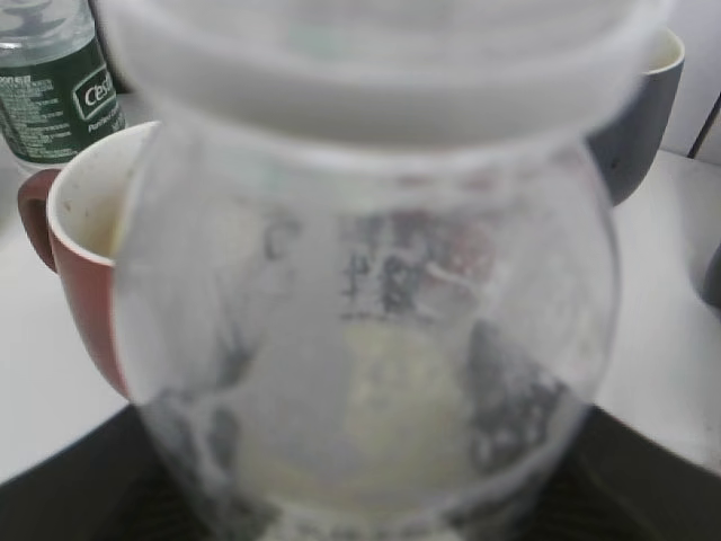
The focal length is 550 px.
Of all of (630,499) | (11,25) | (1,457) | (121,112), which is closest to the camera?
(630,499)

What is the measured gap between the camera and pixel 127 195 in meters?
0.206

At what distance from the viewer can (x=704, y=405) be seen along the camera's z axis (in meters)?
0.219

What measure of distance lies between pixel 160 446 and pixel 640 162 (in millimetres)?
265

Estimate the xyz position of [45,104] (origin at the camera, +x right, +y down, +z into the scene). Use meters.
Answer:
(-0.143, -0.066, 0.252)

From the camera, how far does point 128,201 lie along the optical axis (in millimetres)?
207

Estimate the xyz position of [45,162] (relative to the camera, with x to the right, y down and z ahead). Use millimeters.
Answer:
(-154, -42, 271)

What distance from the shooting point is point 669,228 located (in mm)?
290

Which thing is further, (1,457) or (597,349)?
(597,349)

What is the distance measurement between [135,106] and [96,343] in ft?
0.745

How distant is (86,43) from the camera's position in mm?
254

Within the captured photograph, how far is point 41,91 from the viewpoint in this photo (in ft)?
0.812

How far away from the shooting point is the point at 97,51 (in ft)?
0.868

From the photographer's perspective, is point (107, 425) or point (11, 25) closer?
point (107, 425)

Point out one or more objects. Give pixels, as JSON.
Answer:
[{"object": "pale residue", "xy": [395, 405]}]

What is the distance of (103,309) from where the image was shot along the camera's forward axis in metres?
0.159

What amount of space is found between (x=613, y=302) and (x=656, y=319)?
0.019m

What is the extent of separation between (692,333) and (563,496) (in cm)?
21.5
